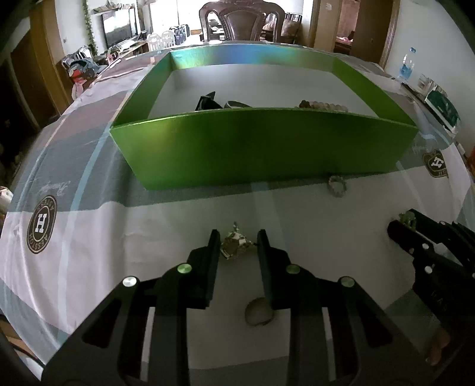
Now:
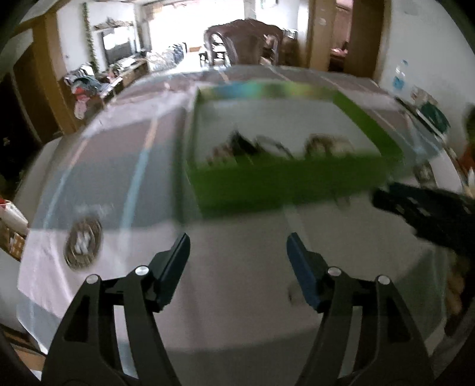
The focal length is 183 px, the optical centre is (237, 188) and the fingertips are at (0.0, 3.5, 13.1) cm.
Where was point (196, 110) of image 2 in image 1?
[158, 71]
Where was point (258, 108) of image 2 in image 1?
[239, 73]
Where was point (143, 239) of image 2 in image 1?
[86, 220]
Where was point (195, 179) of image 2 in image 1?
[126, 140]
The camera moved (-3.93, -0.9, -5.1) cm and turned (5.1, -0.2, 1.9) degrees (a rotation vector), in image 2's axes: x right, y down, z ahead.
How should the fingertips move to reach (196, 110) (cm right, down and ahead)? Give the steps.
In image 1: (158, 71)
Lens distortion: too large to triangulate
Estimated depth ≈ 24.2 cm
Right of the camera ≈ -5.9 cm
Down from the camera ≈ -11.2 cm
Offset = (right, down, depth) - fingertips = (-5.9, -11.2, 24.2) - (0.0, 3.5, 13.1) = (-5.9, -14.7, 11.1) cm
If I closed now, would that point be between the fingertips? no
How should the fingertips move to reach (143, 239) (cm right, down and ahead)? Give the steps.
In image 1: (86, 220)
Lens distortion: too large to triangulate
Estimated depth ≈ 17.8 cm
Right of the camera ≈ -10.4 cm
Down from the camera ≈ 5.7 cm
Offset = (right, down, depth) - fingertips = (-10.4, 5.7, 17.8) - (0.0, 3.5, 13.1) = (-10.4, 2.2, 4.7) cm
If I closed now, would that point be between the fingertips? no
